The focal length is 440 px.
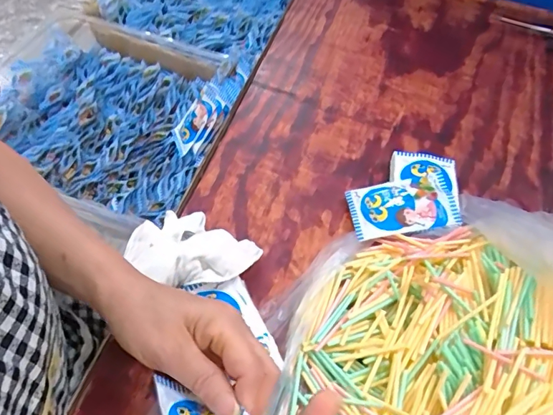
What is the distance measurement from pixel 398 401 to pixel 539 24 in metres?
0.675

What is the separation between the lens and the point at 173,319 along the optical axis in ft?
0.944

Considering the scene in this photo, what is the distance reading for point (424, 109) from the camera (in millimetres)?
586

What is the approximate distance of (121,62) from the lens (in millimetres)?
747

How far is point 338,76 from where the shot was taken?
60.3 centimetres

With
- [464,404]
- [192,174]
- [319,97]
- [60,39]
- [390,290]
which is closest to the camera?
[464,404]

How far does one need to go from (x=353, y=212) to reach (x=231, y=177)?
0.141m

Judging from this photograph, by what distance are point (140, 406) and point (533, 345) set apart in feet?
1.040

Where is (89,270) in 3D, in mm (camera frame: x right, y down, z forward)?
(-131, 44, 311)

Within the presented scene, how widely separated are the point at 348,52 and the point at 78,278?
474 mm

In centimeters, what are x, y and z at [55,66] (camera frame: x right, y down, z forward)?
(-36.1, -23.1, 72.6)

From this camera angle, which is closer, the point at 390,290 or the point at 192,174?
the point at 390,290

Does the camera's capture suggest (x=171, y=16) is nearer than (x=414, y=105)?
No

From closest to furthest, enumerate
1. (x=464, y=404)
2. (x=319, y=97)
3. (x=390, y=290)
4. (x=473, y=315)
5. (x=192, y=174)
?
(x=464, y=404)
(x=473, y=315)
(x=390, y=290)
(x=319, y=97)
(x=192, y=174)

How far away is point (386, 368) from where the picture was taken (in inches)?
14.71

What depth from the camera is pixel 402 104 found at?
0.584 m

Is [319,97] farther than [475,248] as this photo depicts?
Yes

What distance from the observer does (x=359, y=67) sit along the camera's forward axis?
0.609 m

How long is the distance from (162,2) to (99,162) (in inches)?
13.52

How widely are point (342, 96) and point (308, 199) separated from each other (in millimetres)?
172

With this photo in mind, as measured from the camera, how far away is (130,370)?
1.235 ft

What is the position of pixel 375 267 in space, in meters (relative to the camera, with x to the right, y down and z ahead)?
(0.094, 0.058, 0.423)

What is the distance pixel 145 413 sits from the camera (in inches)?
14.13
